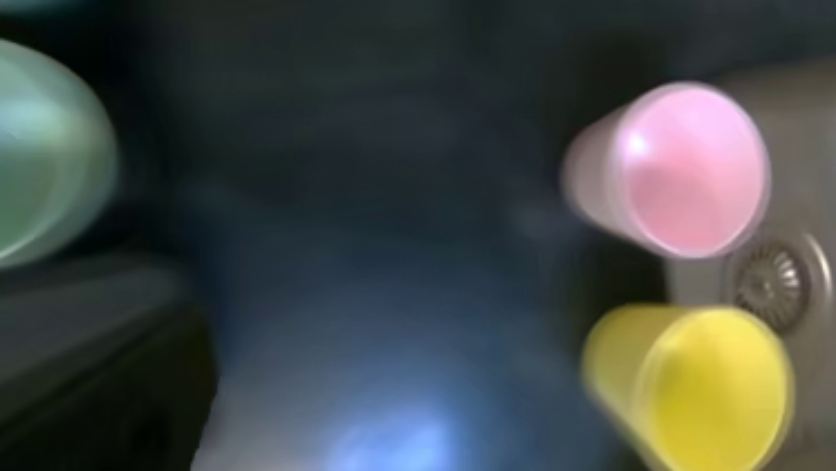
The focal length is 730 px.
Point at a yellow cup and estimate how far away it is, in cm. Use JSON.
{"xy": [686, 373], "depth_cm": 36.5}
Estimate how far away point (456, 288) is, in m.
0.39
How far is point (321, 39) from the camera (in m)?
0.39
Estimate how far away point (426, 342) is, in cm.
37.7
